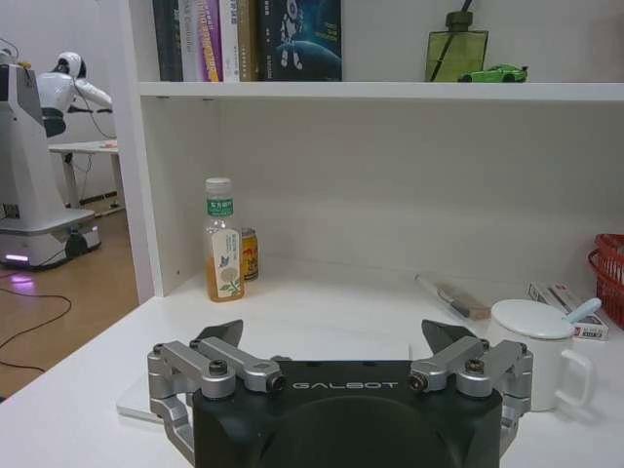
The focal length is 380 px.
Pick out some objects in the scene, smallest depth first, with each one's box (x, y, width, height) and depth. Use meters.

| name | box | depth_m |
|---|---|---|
| white mug | [487, 300, 109, 111] | 0.403 |
| green toy car | [457, 64, 70, 19] | 0.465 |
| book | [238, 0, 21, 82] | 0.532 |
| book | [219, 0, 21, 82] | 0.557 |
| book | [196, 0, 27, 82] | 0.563 |
| book | [259, 0, 83, 81] | 0.577 |
| book | [179, 0, 25, 82] | 0.589 |
| book | [153, 0, 30, 82] | 0.593 |
| green glass bottle | [425, 11, 63, 71] | 0.607 |
| yellow drink can | [242, 228, 17, 53] | 0.714 |

